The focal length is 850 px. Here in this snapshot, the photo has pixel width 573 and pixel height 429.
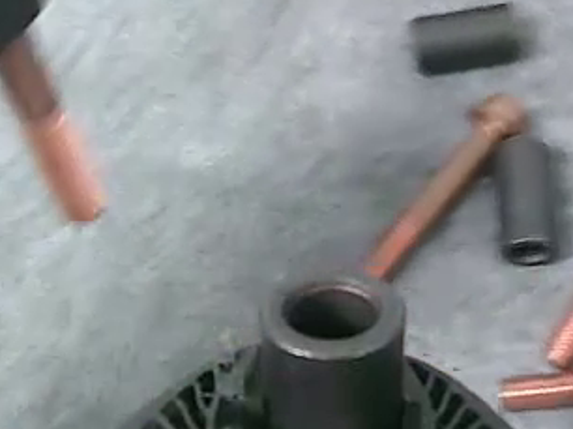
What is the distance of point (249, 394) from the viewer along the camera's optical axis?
118mm

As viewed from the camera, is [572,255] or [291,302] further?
[572,255]

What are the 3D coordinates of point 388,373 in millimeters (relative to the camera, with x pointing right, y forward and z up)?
(13, 112, -21)

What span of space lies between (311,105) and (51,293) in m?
0.102

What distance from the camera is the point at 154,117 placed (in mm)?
296

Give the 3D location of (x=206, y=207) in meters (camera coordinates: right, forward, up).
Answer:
(-0.025, 0.274, 0.002)

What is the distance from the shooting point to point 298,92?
286 mm

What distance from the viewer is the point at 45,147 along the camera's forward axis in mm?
170

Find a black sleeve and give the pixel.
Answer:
(330, 407)

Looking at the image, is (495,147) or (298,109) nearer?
(495,147)

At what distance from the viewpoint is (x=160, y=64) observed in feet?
1.005

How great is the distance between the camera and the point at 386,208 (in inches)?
10.15

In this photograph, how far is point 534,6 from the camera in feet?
0.916

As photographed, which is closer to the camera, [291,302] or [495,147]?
[291,302]

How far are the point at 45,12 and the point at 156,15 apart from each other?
0.046 metres

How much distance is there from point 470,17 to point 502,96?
0.103 ft

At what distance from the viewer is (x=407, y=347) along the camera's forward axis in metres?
0.236

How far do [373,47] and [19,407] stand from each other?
0.159m
